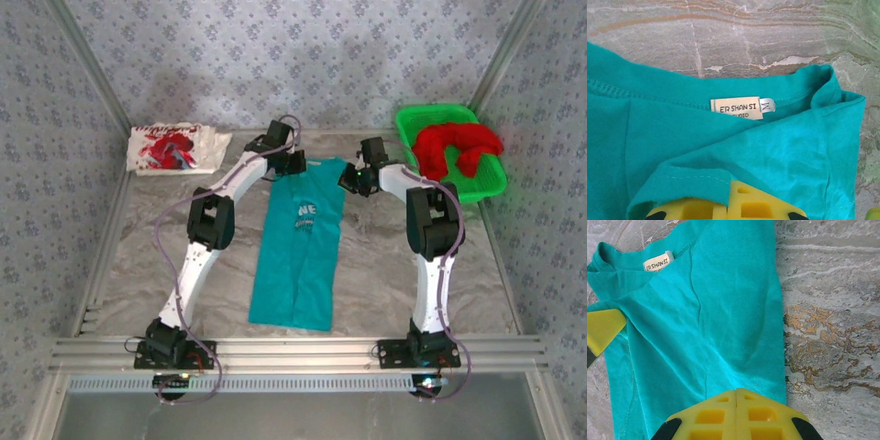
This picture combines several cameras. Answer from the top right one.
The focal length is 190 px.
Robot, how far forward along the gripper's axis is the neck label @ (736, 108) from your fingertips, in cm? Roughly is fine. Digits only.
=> 5
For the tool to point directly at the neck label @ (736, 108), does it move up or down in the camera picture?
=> up
